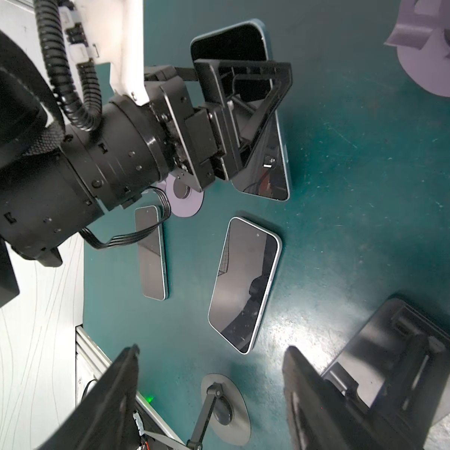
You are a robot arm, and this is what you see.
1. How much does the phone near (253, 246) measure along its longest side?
Roughly 0.148m.
